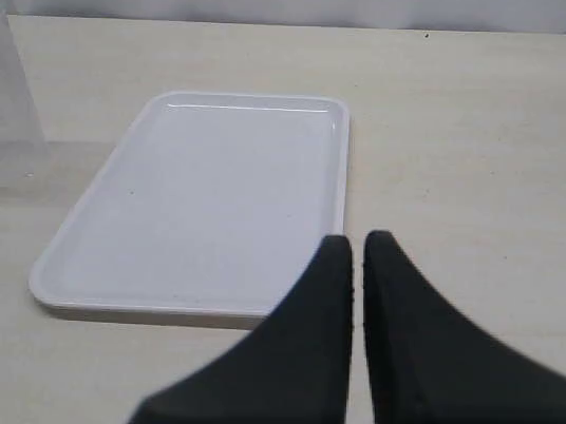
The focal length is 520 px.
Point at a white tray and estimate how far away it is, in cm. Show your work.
Position in the image: (212, 205)
Endpoints: (81, 199), (342, 210)
Span in the image = sqrt((342 - 81)**2 + (210 - 199)**2) = 261 px
Physical span ~ 20.1 cm
Depth = focal length * physical span / span in the image = 520 * 20.1 / 261 = 40.0 cm
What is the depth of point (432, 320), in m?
0.08
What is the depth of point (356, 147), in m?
0.49
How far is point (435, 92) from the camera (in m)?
0.58
